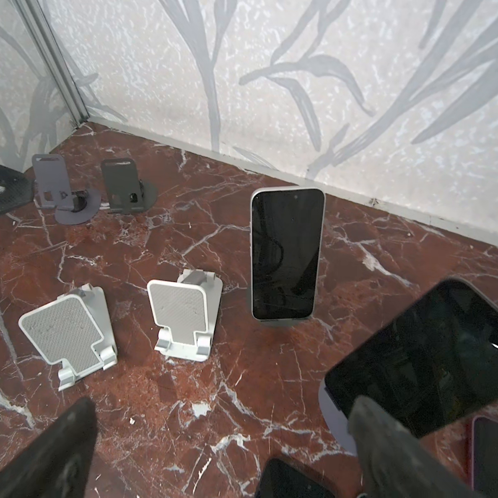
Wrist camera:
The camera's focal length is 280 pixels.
The dark phone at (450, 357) doesn't move. Which way, right or left, does the white stand at (184, 301) need to travel in the image to reach it?
Answer:
right
If the dark phone were pushed to the white stand at (184, 301), would it move closer to the viewer or farther from the viewer?
Answer:
farther
